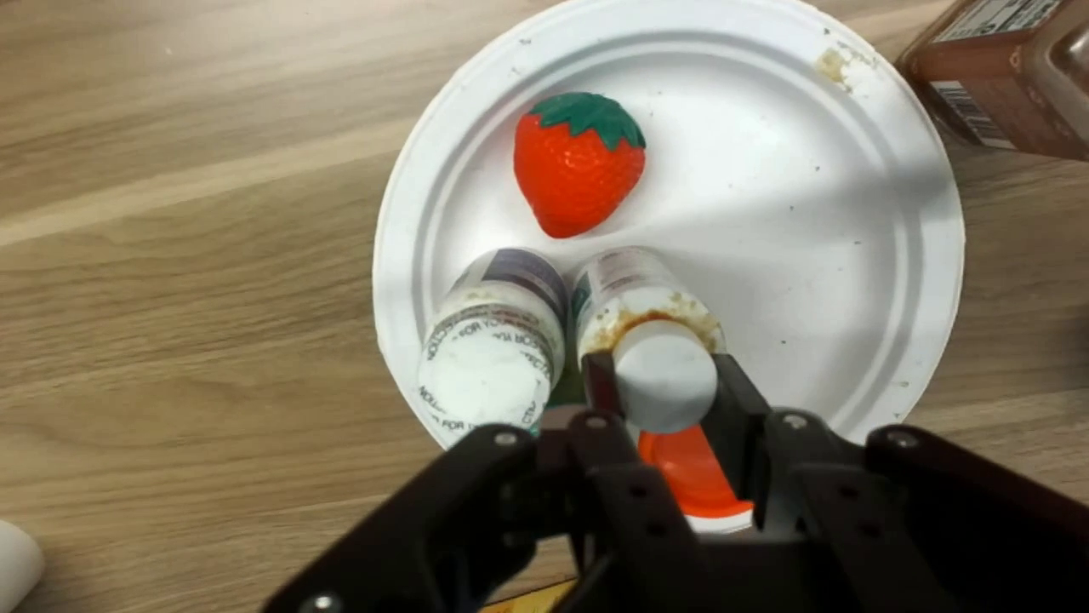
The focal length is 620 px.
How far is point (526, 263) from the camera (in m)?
0.23
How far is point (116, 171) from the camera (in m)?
0.26
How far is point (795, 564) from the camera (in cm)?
9.1
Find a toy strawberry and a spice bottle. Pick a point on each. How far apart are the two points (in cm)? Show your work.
Toy strawberry: at (578, 167), depth ≈ 19.7 cm
Spice bottle: at (1009, 77), depth ≈ 16.1 cm
Gap across the image ≈ 11.0 cm
Depth gap = 19.7 - 16.1 = 3.6 cm
Total distance = sqrt(gap across the image^2 + depth gap^2) = sqrt(11.0^2 + 3.6^2) = 11.6 cm
